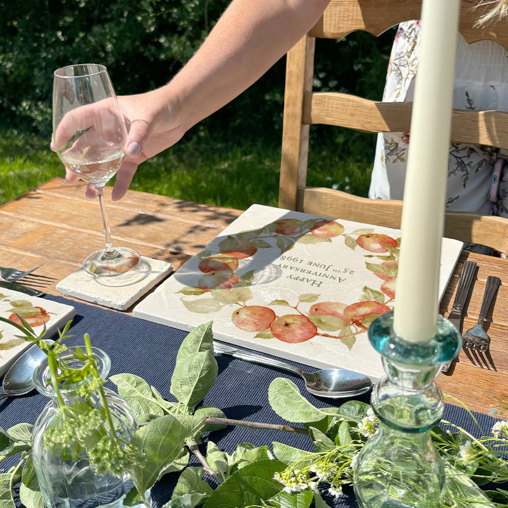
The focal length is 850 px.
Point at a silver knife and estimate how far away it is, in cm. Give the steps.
Location: (461, 299)
Edge pixels: (444, 372), (470, 261)
Apparent size = sqrt((470 - 444)**2 + (372 - 261)**2) = 114 px
True size ~ 12.5 cm
Distance = focal length * true size / apparent size = 850 * 12.5 / 114 = 93.2 cm
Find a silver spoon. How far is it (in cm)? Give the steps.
Location: (312, 380)
Edge pixels: (213, 347), (367, 391)
Apparent size = sqrt((367 - 213)**2 + (391 - 347)**2) = 160 px
True size ~ 15.1 cm
Distance = focal length * true size / apparent size = 850 * 15.1 / 160 = 80.2 cm
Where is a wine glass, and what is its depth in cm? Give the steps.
Location: (92, 146)
Edge pixels: (77, 65), (114, 274)
Apparent size = sqrt((114 - 77)**2 + (274 - 65)**2) = 212 px
True size ~ 23.4 cm
Distance = focal length * true size / apparent size = 850 * 23.4 / 212 = 93.8 cm
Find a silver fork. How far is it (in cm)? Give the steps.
Location: (477, 330)
Edge pixels: (473, 349), (494, 277)
Apparent size = sqrt((494 - 473)**2 + (349 - 277)**2) = 75 px
True size ~ 7.7 cm
Distance = focal length * true size / apparent size = 850 * 7.7 / 75 = 87.3 cm
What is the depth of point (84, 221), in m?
1.16
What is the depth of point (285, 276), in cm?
97.1
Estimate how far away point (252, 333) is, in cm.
87.4
